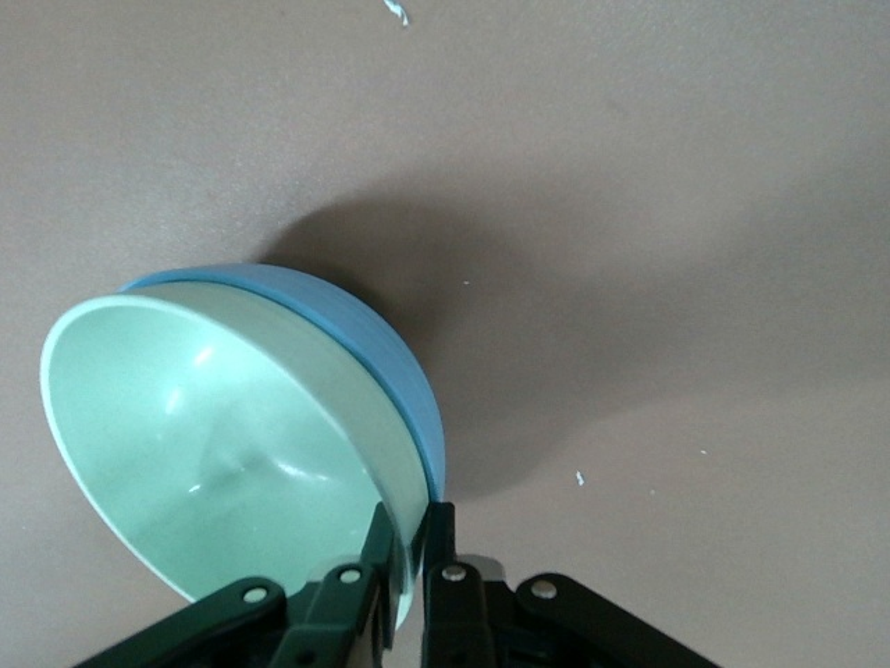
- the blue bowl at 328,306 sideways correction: Left 23 millimetres.
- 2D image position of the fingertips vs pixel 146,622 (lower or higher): Higher.
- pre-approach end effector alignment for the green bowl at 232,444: Left 74 millimetres / up 11 millimetres.
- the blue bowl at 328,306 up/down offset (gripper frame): Up 69 millimetres.
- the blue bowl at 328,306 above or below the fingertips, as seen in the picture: Above.
